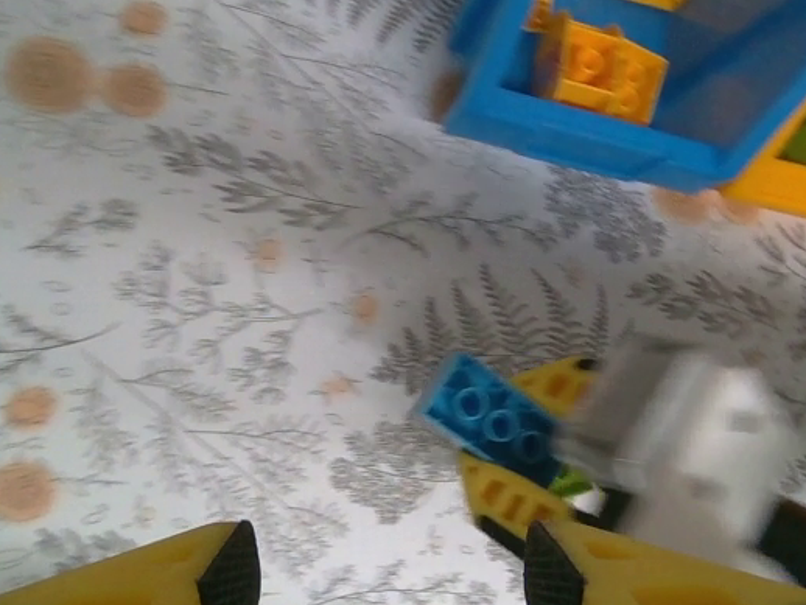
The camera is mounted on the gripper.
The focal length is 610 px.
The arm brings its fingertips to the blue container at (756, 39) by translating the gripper 18.5 cm right, 7.1 cm up and 26.3 cm forward.
